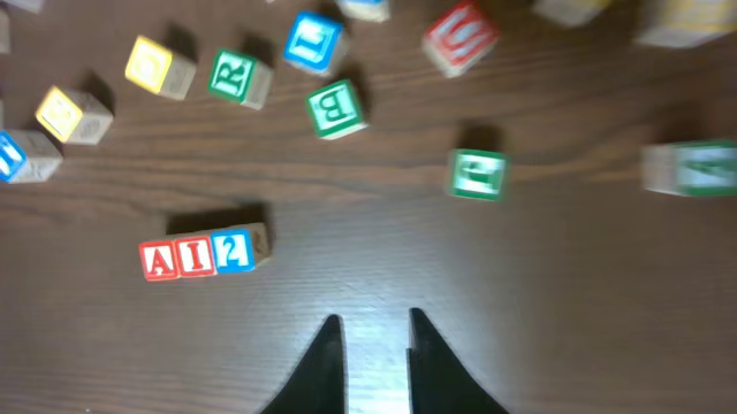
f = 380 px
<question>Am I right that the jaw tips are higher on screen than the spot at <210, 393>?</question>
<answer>Yes.</answer>
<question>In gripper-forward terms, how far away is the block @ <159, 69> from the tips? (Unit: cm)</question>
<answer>20.2 cm ahead.</answer>
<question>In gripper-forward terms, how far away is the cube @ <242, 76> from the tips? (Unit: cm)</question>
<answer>19.2 cm ahead.</answer>
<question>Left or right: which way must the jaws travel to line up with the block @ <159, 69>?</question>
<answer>I'd say left.</answer>
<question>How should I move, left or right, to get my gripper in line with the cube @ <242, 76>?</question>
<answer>Looks like left.</answer>
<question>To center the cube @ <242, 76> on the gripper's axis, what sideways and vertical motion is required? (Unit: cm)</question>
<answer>Shift 8.4 cm left and 4.6 cm up.</answer>
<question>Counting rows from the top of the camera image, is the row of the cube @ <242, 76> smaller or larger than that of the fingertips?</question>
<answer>The row number is smaller for the cube @ <242, 76>.</answer>
